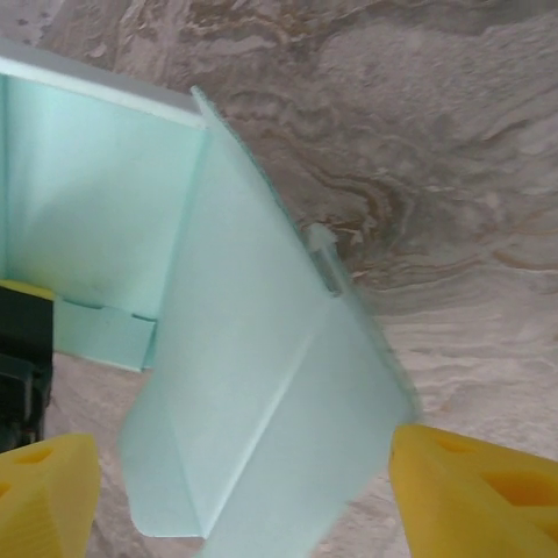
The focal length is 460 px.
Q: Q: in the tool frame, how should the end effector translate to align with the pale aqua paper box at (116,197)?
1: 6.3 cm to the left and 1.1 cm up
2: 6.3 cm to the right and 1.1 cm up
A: 1
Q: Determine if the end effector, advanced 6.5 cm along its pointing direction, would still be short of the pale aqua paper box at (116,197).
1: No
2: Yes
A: 2
